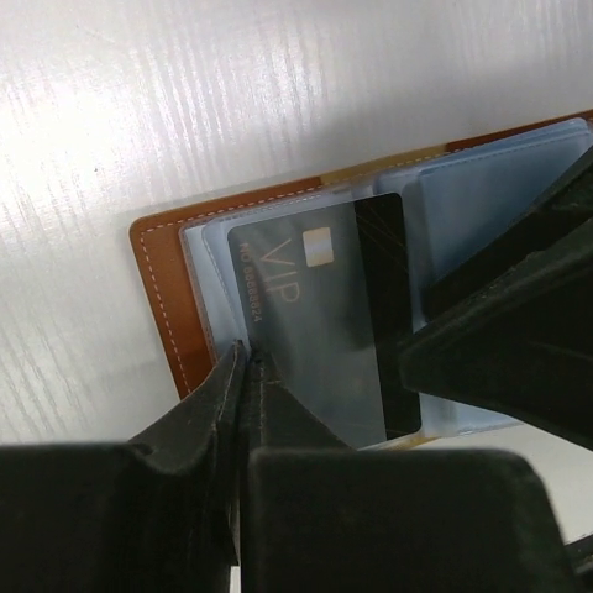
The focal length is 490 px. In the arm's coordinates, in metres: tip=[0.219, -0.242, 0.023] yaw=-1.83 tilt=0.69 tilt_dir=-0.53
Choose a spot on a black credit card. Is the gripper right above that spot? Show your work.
Black credit card: pixel (321, 323)
Going straight down, the gripper lands at: (248, 352)
Error right in the image ≈ 0.022 m
Error up in the image ≈ 0.011 m
Image right, in the arm's axes = (cos(yaw), sin(yaw)) = (cos(-1.83), sin(-1.83)) = (-0.256, -0.967)
Image up, in the arm's axes = (-sin(yaw), cos(yaw)) = (0.967, -0.256)
Move = error right × image right + error up × image up = 0.022 × (-0.256, -0.967) + 0.011 × (0.967, -0.256) = (0.005, -0.024) m
Goal = tip + move = (0.219, -0.242) + (0.005, -0.024) = (0.224, -0.266) m
Length of the move = √(0.005² + (-0.024)²) = 0.025 m
Lined up (within 0.02 m)? 0.025 ≥ 0.02, so no
